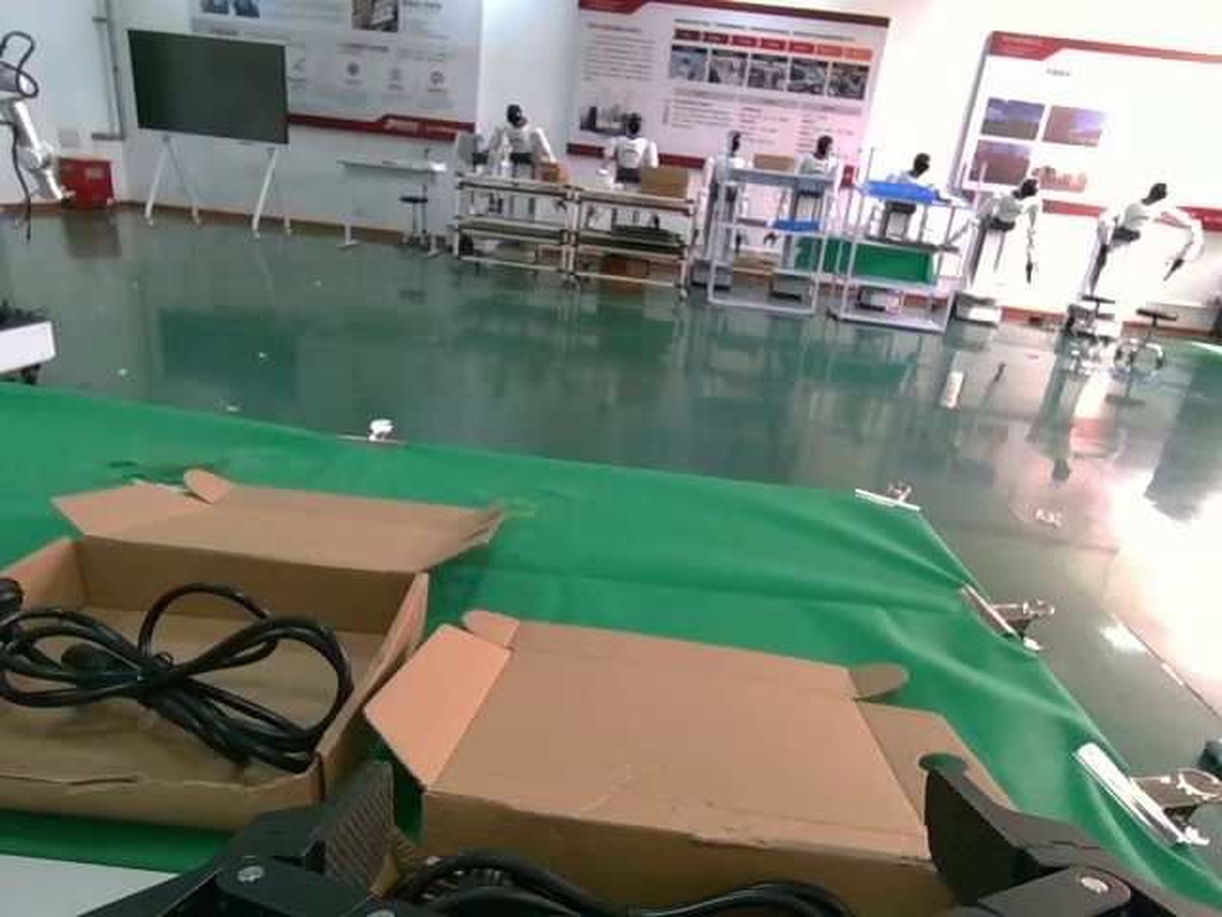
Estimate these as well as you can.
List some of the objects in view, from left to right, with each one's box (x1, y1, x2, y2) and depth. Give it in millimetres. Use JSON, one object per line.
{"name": "open cardboard box", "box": [0, 472, 502, 829], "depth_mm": 511}
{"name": "coiled black cable", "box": [0, 579, 353, 774], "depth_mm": 454}
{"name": "white table", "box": [0, 321, 55, 374], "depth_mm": 2728}
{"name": "red box", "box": [59, 159, 115, 210], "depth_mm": 6454}
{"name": "black display screen", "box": [128, 31, 288, 145], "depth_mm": 6403}
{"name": "white table", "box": [338, 160, 447, 254], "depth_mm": 6677}
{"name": "open cardboard box", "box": [367, 611, 1004, 917], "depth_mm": 374}
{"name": "black stool", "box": [399, 195, 433, 250], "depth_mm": 6808}
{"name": "humanoid robot", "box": [489, 105, 554, 180], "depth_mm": 6576}
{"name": "humanoid robot", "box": [600, 113, 659, 193], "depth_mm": 6510}
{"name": "humanoid robot", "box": [701, 130, 748, 258], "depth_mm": 6499}
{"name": "humanoid robot", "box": [874, 153, 943, 239], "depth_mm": 6321}
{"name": "humanoid robot", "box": [949, 178, 1043, 296], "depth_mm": 6310}
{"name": "metal binder clip", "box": [960, 585, 1056, 650], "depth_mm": 637}
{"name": "metal binder clip", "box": [1075, 743, 1222, 846], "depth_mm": 440}
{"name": "humanoid robot", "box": [1085, 181, 1203, 294], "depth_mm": 6215}
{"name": "black stool", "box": [1115, 308, 1178, 369], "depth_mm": 6326}

